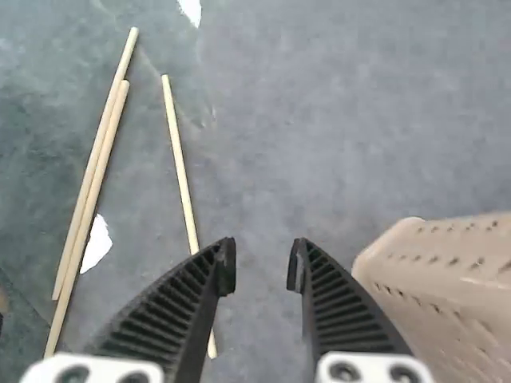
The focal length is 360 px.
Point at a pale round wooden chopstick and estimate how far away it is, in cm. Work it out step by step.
Pixel: (120, 75)
Opposite edges: (52, 298), (134, 27)
Size in the image = sqrt((134 - 52)^2 + (298 - 27)^2) = 283 px
Real size: about 19.8 cm
Depth = focal length * real size / size in the image = 360 * 19.8 / 283 = 25.2 cm
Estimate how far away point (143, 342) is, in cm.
8.3
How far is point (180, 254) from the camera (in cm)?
24.6
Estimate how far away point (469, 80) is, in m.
0.286
